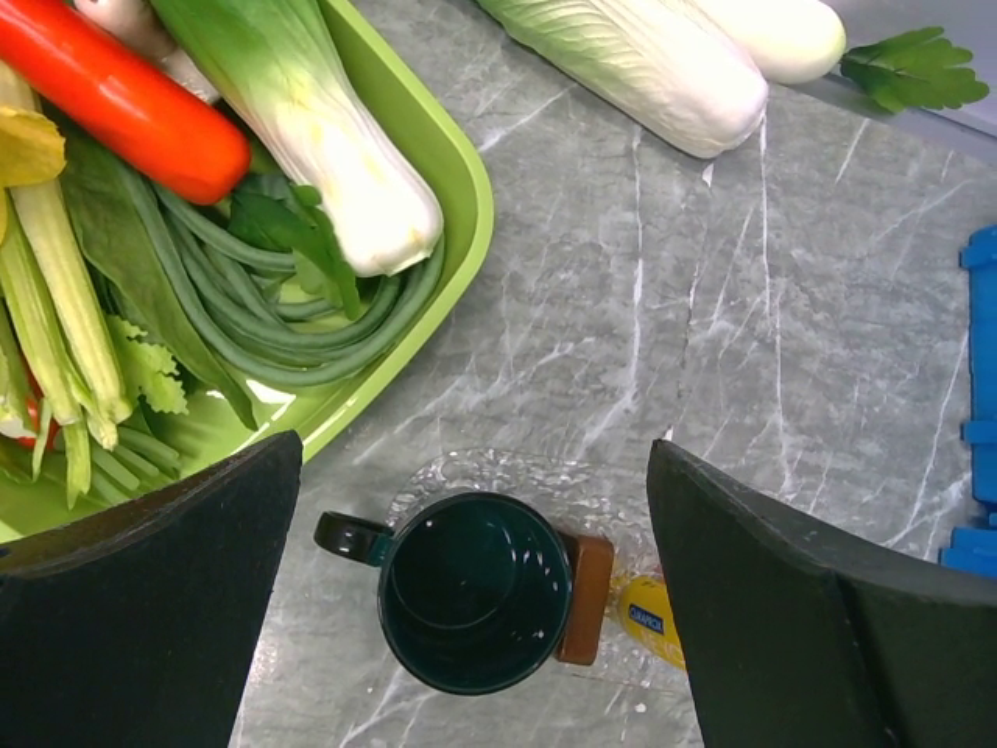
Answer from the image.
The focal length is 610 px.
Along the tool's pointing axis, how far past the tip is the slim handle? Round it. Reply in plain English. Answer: The approach-axis offset between the TCP and the slim handle is 4 centimetres.
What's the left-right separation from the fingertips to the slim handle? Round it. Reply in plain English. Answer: Laterally, the slim handle lies away from the gripper tips by 6 centimetres left.
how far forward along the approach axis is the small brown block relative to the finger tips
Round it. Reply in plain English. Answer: Moving straight along its axis, the tool tip reaches the level of the small brown block after 4 centimetres.
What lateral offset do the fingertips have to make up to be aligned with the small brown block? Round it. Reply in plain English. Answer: The horizontal offset in the image from the tool tip to the small brown block is 5 centimetres right.
